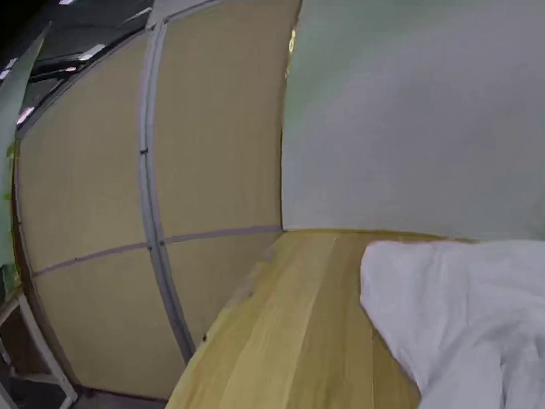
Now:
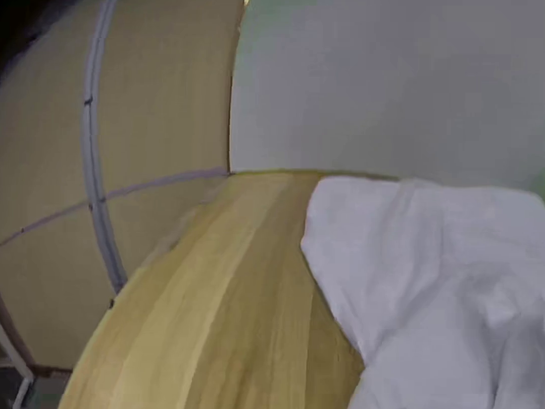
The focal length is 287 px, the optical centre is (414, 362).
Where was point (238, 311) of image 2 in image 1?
[317, 350]
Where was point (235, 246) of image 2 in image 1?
[305, 298]
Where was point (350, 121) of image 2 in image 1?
[387, 185]
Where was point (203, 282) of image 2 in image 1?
[285, 327]
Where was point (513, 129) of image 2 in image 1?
[526, 182]
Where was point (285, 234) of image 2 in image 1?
[344, 289]
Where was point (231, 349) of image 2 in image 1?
[316, 377]
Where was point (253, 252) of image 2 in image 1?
[321, 304]
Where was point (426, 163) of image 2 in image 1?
[453, 219]
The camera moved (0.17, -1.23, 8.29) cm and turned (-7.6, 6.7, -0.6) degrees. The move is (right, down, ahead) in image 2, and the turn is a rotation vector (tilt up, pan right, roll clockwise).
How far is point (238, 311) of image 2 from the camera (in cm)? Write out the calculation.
Match in image 1: (317, 350)
Lens distortion: too large to triangulate
Depth by eye ≈ 20.2 cm
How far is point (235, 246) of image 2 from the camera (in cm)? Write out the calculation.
Match in image 1: (305, 298)
Lens distortion: too large to triangulate
Depth by eye ≈ 25.8 cm
